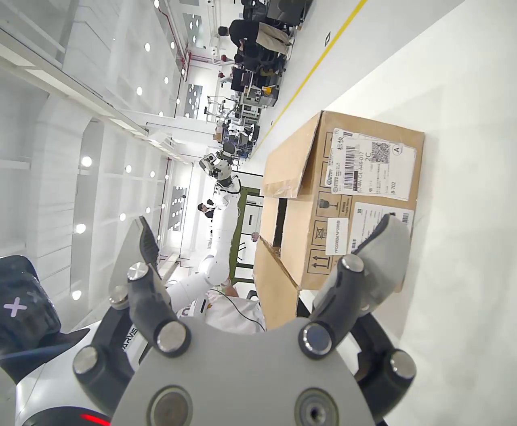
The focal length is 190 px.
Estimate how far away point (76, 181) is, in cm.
428.7
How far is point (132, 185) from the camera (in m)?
6.02
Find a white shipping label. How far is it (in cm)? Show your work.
Pixel: (365, 164)
Opposite edges: (365, 195), (375, 138)
Apparent size = √((375 - 365)² + (195 - 138)²) = 58 px
Real size ≈ 7.8 cm
Distance = focal length × real size / apparent size = 190 × 7.8 / 58 = 25.6 cm
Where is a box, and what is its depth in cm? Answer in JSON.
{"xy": [311, 224], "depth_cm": 25.0}
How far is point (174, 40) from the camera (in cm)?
607.2
